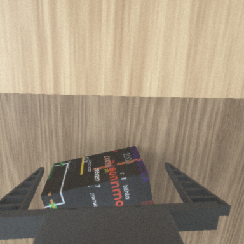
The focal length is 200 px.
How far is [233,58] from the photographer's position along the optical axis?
203 mm

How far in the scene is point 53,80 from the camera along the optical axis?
0.187 meters

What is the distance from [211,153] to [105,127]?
0.389 ft

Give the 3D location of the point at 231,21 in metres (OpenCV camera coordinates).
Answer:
(0.098, -0.090, 0.193)

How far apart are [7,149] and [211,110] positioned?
0.690 feet

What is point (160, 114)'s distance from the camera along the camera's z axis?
0.684ft

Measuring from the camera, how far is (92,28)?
0.178 m

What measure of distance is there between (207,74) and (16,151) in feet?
0.670

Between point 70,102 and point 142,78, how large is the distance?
0.239 ft

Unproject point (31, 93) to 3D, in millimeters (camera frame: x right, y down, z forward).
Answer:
(-86, -27, 187)

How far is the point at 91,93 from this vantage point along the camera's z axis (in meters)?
0.195

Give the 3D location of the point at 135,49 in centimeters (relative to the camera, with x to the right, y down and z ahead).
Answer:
(1.2, -6.6, 18.8)

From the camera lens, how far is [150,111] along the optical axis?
207 mm

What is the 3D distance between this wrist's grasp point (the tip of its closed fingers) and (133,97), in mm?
74

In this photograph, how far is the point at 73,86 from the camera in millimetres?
191

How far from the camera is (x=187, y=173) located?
0.233 metres

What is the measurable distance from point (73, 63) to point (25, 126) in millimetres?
77

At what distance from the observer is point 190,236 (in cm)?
26.0

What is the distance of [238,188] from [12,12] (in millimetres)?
293
